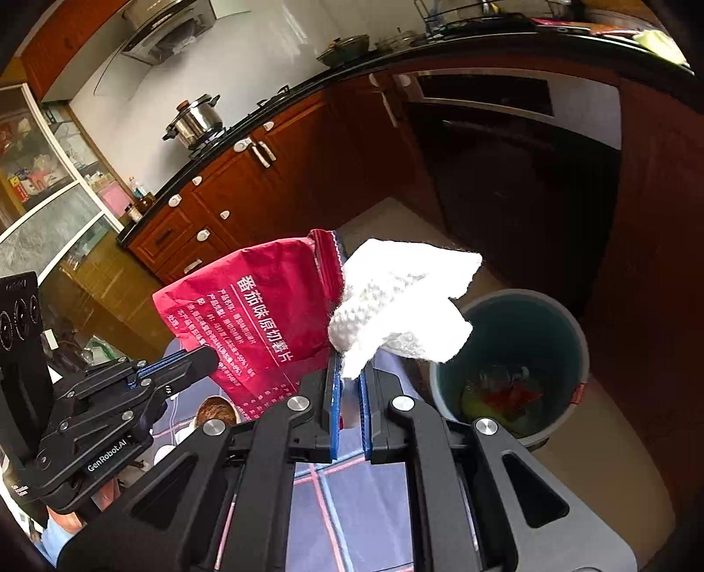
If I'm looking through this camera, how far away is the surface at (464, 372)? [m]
About 0.461m.
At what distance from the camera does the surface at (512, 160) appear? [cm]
About 40.8cm.
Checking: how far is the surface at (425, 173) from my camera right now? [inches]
About 32.2in.
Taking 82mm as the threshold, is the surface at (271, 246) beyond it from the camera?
Yes.
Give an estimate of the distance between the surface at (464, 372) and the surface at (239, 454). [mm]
About 485mm.
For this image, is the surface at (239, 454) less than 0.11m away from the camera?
Yes.
